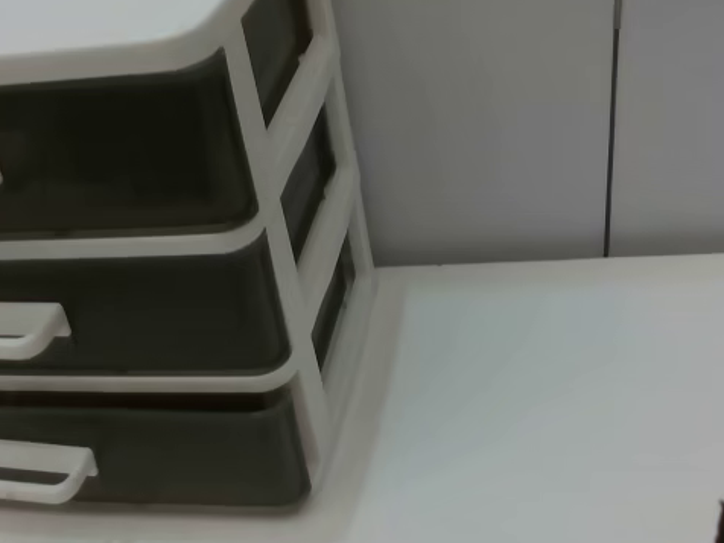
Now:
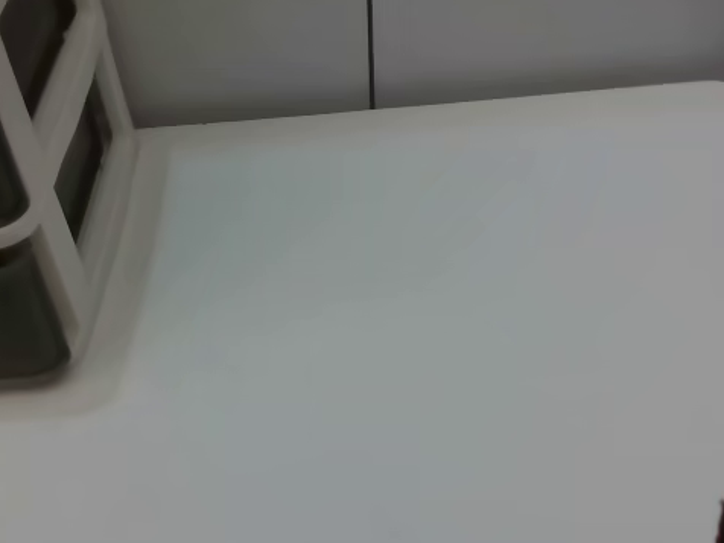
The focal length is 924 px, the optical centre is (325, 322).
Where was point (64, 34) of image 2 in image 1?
[325, 189]
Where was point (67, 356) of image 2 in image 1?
[308, 489]
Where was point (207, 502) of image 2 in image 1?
out of view
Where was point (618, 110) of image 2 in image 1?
out of view
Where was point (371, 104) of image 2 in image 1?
[606, 249]
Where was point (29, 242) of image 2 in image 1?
[288, 387]
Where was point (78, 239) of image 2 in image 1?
[323, 375]
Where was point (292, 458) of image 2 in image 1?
out of view
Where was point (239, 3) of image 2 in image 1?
[482, 156]
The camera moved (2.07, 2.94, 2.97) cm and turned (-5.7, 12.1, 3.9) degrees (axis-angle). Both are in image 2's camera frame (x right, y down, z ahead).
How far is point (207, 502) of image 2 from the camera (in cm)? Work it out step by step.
In image 1: out of view, so can't triangulate
Depth ≈ 44.6 cm
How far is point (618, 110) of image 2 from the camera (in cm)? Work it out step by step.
In image 1: out of view, so can't triangulate
Depth ≈ 67.7 cm
